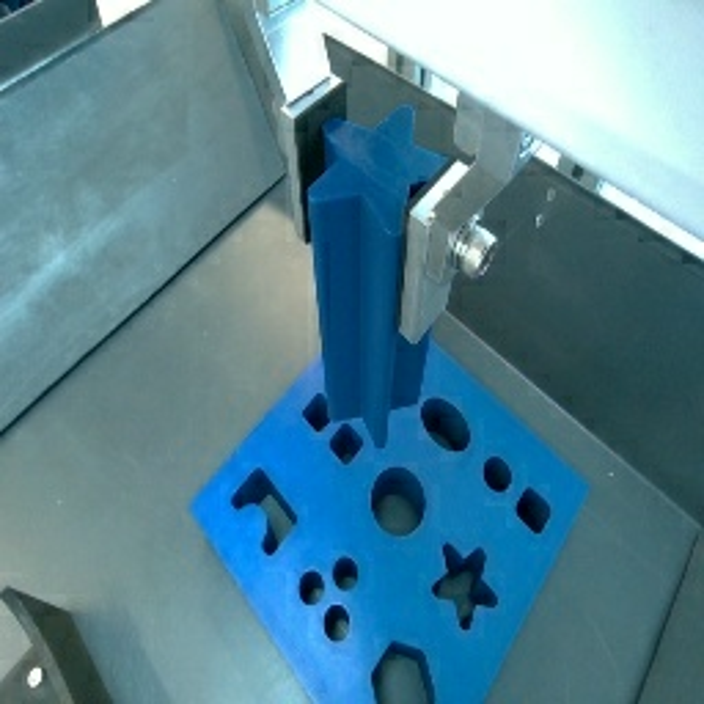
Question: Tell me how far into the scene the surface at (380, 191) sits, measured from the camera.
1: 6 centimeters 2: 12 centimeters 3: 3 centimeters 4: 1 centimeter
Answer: 2

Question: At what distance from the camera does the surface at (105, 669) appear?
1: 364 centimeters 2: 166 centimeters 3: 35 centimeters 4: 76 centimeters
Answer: 3

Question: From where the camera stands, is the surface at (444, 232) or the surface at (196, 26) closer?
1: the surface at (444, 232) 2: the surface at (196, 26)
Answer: 1

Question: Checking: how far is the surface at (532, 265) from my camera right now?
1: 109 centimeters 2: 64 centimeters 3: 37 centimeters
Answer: 3

